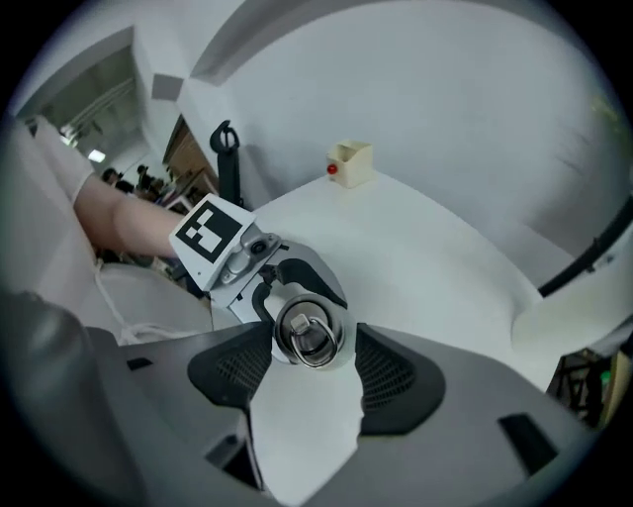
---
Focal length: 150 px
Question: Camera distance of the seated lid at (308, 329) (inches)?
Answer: 3.7in.

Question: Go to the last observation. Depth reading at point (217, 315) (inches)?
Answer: 11.3in.

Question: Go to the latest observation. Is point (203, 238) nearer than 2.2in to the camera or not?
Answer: Nope.

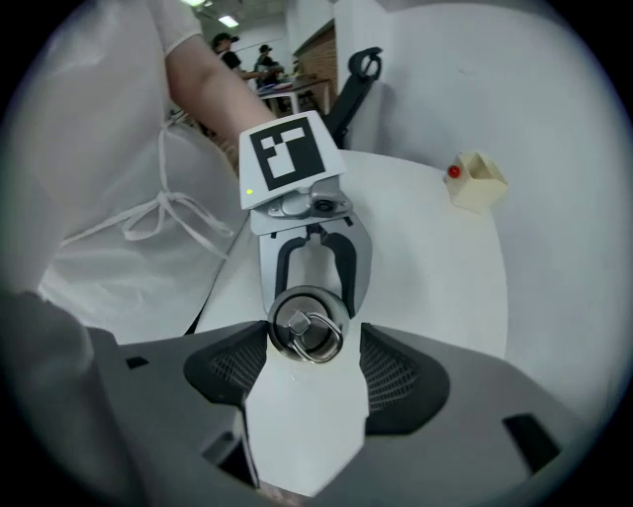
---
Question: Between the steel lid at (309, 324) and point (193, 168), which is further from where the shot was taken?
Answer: Point (193, 168).

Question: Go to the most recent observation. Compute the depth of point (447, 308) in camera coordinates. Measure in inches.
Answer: 7.8in.

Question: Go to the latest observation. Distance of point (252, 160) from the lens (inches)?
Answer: 4.3in.

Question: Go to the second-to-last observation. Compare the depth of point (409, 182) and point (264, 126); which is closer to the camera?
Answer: Point (409, 182).

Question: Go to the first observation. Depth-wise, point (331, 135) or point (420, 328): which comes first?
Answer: Point (420, 328).

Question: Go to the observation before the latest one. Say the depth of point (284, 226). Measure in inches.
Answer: 15.8in.

